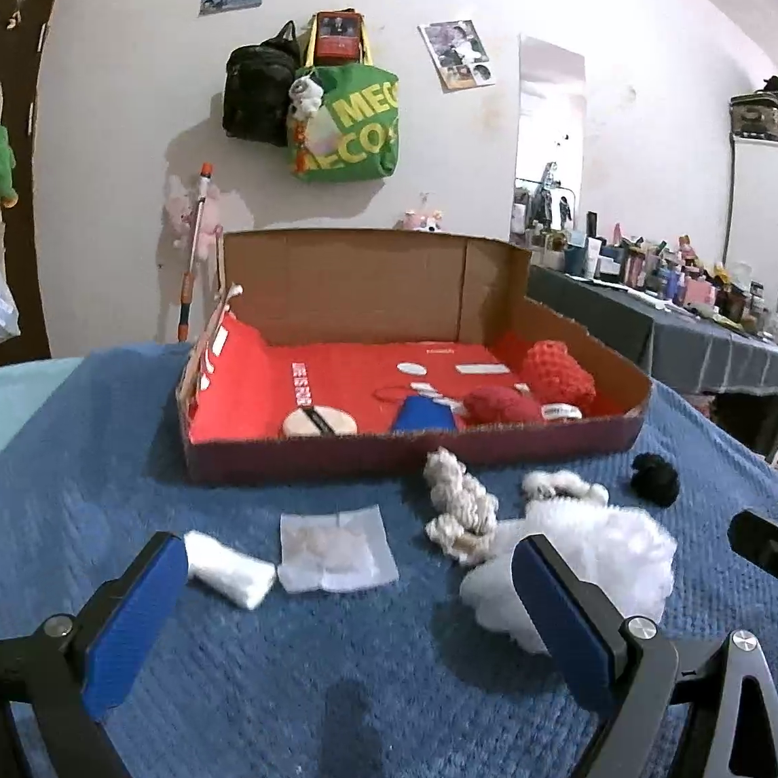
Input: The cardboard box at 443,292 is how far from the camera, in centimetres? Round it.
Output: 48 centimetres
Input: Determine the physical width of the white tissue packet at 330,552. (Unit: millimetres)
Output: 55 millimetres
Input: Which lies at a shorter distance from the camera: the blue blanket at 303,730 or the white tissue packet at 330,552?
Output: The blue blanket
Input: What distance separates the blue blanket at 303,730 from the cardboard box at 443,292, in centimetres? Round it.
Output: 47 centimetres
